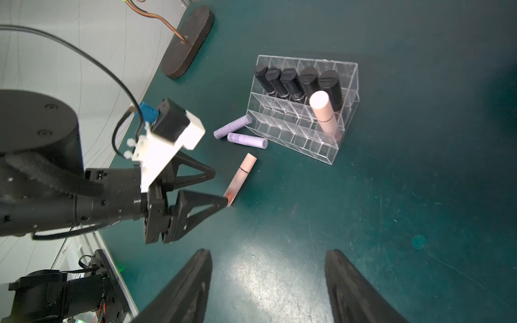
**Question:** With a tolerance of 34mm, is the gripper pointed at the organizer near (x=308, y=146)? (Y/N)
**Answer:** N

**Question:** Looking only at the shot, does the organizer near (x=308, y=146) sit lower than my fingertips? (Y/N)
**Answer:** N.

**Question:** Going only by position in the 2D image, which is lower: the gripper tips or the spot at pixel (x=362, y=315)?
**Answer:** The spot at pixel (x=362, y=315) is lower in the 2D image.

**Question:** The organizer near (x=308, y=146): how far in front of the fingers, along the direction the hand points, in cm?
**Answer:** 19.4cm ahead.

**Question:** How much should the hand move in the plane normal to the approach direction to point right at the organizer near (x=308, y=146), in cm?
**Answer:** The gripper should go 6.6cm right and 2.2cm down.

